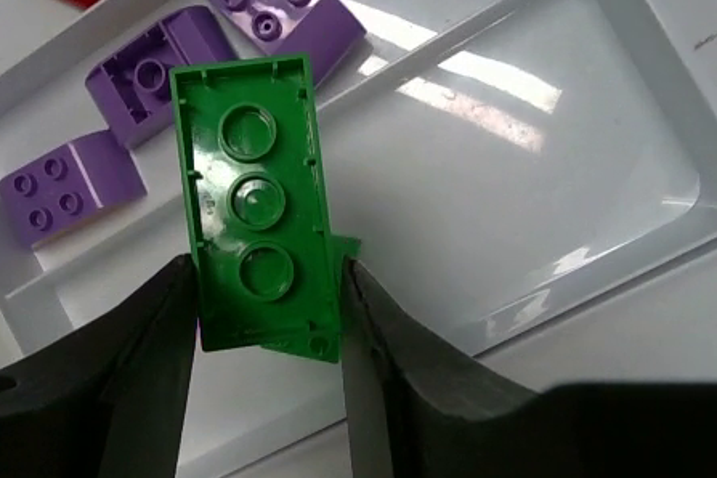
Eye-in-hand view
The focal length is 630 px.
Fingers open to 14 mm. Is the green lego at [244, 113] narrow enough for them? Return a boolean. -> False
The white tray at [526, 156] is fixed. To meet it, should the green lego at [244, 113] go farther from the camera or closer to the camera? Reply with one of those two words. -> farther
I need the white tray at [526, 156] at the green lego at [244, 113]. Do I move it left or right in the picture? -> left
